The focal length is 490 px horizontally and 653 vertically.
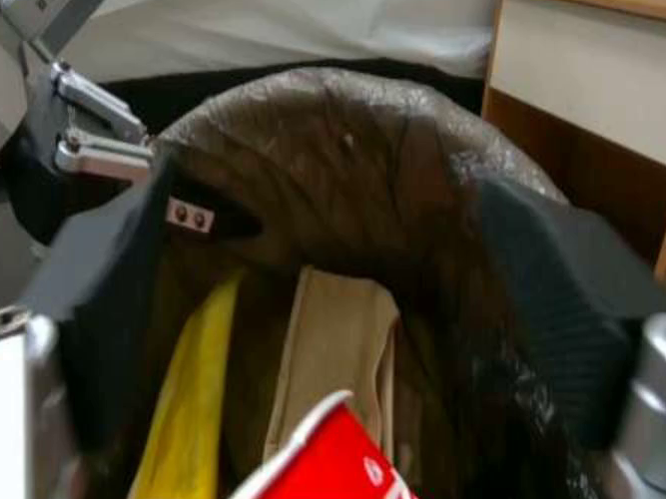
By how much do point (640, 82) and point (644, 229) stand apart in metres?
0.348

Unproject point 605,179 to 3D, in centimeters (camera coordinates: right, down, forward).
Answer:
(59.6, -11.8, 111.9)

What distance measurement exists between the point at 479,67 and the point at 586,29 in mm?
227

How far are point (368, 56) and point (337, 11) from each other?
83 millimetres

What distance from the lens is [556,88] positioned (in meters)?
0.844

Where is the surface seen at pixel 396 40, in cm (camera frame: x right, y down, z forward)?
(11.3, -28.2, 87.4)

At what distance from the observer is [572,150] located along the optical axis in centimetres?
116.0

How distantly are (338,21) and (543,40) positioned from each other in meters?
0.351

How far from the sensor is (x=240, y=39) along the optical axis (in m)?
0.756

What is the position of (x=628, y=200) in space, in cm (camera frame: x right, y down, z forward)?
(61.8, -8.0, 107.5)

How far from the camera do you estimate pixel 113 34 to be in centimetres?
63.0

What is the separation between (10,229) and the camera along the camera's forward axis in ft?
2.349

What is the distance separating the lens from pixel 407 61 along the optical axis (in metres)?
0.915

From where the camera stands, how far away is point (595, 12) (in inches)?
30.00

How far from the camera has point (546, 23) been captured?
83.9 centimetres

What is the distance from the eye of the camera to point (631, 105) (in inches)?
29.21
